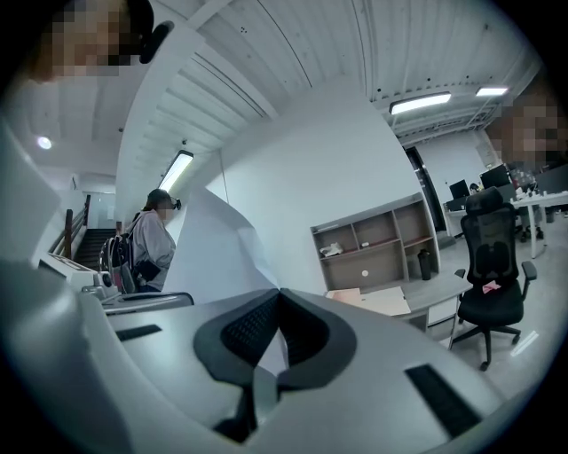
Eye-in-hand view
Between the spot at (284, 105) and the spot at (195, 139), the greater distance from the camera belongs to the spot at (195, 139).
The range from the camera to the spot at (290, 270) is 1.27 m.
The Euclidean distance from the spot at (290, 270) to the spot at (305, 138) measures 1.32 m.
